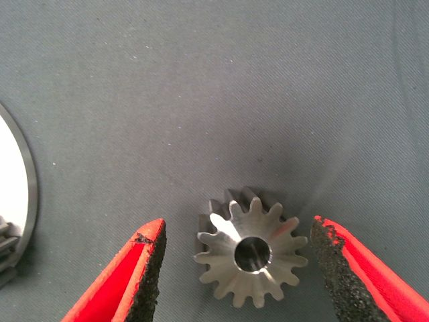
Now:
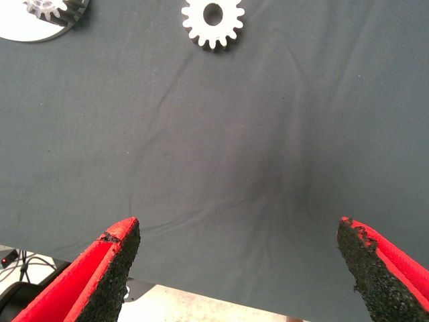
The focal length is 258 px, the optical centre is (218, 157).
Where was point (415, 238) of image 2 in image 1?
out of view
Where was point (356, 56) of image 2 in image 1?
out of view
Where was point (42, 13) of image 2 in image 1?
out of view
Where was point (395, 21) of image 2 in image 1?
out of view
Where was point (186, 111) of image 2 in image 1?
out of view
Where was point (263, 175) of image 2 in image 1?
out of view
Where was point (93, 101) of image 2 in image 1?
out of view
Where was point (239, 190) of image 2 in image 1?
out of view
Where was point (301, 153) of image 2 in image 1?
out of view
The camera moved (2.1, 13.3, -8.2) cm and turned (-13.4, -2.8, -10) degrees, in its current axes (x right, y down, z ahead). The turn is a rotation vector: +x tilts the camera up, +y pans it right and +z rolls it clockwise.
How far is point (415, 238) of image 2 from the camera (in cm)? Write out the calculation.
Match in image 1: out of view, so can't triangulate
Estimated depth ≈ 29.2 cm
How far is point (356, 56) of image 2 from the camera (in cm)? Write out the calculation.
Match in image 1: out of view, so can't triangulate
Estimated depth ≈ 23.9 cm
